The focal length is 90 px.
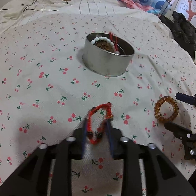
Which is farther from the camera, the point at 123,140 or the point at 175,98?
the point at 175,98

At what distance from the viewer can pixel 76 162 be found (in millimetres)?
94

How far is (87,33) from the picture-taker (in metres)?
0.232

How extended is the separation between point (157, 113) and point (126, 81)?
0.086 m

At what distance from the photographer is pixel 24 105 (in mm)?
110

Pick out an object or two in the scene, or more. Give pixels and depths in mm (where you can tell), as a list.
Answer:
- red cord bracelet (99,120)
- round metal tin (107,60): 140 mm
- white bead bracelet (104,40)
- cherry-print sheet (36,75): 132 mm

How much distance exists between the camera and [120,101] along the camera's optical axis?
0.142 metres

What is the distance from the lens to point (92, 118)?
12.5 cm

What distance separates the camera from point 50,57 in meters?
0.157

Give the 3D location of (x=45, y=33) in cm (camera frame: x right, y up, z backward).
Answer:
(-15.3, 19.1, -19.2)

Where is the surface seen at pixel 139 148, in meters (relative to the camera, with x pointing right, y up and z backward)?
(0.038, -0.045, -0.069)

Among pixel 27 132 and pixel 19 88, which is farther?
pixel 19 88

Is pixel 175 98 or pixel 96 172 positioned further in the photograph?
pixel 175 98

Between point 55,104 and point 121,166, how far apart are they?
126 millimetres

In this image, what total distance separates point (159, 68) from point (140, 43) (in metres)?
0.125

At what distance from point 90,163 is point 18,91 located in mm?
159

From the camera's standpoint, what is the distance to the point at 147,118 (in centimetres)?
14.3

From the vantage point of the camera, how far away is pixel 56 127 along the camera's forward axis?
110 mm
